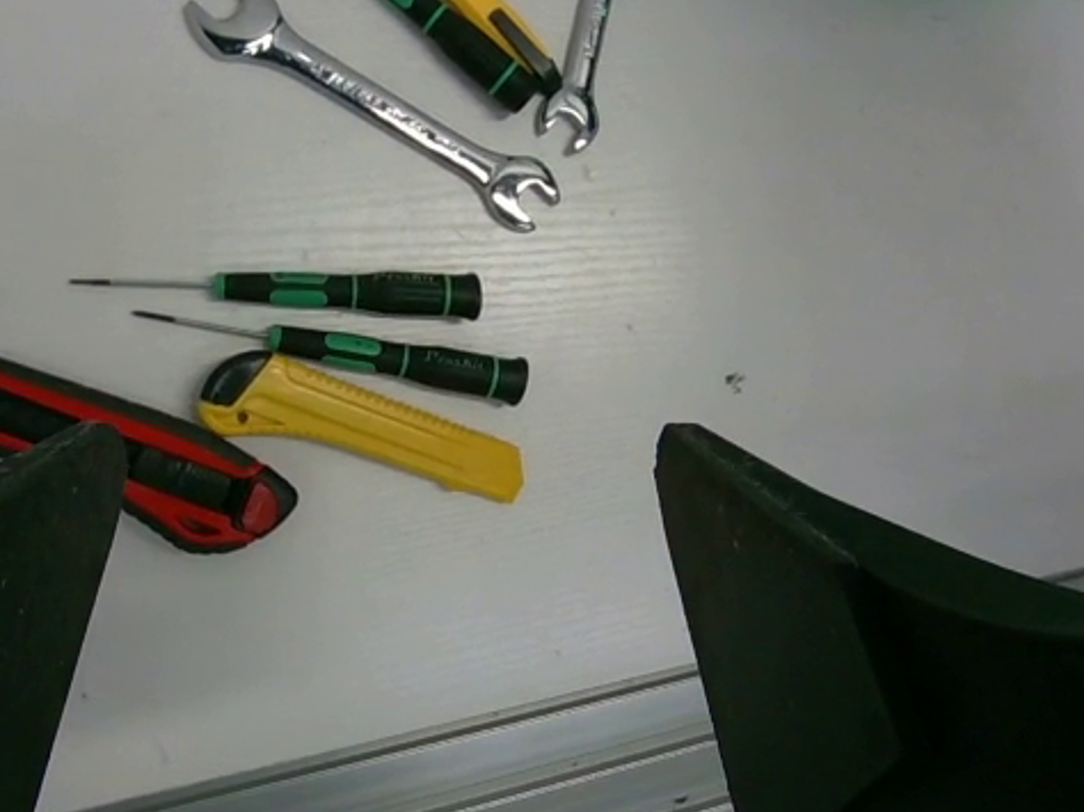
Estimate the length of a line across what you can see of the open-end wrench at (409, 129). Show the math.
Actual size ≈ 12.8 cm
Edges: (233, 16), (520, 200)
Size in pixels = √((520 - 233)² + (200 - 16)²) = 341 px
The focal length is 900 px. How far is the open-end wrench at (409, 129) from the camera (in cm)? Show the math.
Depth = focal length · actual size / size in pixels = 900 · 12.8 / 341 = 33.8 cm
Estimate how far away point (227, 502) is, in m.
0.305
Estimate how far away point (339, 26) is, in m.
0.338
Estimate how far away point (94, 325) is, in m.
0.310
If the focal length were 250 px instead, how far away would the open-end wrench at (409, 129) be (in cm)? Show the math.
Depth = focal length · actual size / size in pixels = 250 · 12.8 / 341 = 9.4 cm
